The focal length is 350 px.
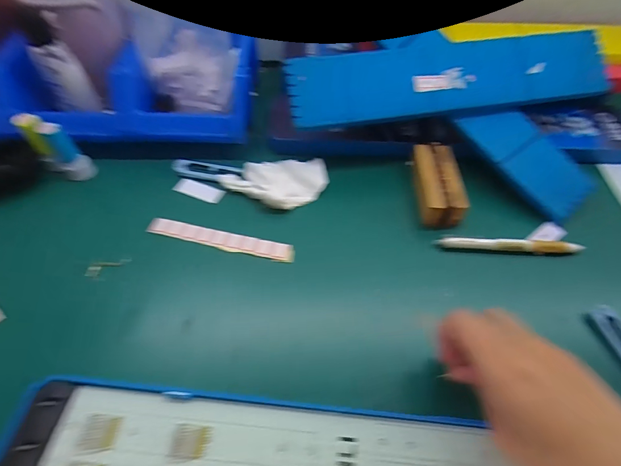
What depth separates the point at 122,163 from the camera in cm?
39.5

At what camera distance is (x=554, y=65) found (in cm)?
36.6

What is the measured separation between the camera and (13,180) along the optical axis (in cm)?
37.0

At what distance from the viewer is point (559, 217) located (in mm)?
350

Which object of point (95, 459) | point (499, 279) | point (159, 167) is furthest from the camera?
point (159, 167)

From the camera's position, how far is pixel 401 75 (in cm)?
36.3

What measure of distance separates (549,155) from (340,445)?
355mm

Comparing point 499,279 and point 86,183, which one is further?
point 86,183

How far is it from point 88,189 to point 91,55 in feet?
0.456

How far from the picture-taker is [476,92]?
358 millimetres

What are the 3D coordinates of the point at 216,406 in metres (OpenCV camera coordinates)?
(-0.066, 0.123, 0.256)

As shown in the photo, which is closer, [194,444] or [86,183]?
[194,444]

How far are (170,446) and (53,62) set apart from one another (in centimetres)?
37.3

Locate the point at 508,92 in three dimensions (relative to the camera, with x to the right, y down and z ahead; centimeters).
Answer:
(21.4, -15.1, 36.1)

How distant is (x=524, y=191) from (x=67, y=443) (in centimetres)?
44.0

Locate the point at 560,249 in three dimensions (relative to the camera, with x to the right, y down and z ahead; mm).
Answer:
(248, 16, 328)

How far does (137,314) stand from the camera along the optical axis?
0.425 metres

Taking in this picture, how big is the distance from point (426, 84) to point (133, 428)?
39.6 centimetres

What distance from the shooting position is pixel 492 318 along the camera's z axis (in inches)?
9.11

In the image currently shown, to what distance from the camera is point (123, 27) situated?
390mm

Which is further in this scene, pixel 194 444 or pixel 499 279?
pixel 499 279

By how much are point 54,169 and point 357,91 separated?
1.064 feet

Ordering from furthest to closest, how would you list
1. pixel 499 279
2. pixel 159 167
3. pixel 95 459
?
pixel 159 167
pixel 499 279
pixel 95 459
